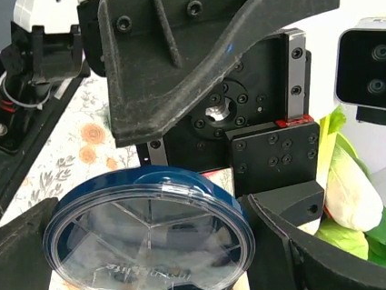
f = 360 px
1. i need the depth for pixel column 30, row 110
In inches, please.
19.3 in.
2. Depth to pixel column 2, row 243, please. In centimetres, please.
8.9 cm.
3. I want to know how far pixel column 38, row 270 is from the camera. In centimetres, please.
11.0 cm.
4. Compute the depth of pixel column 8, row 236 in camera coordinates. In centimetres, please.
9.4 cm.
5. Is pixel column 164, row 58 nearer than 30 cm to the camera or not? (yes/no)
Yes.
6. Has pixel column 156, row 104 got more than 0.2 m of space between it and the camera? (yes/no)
No.
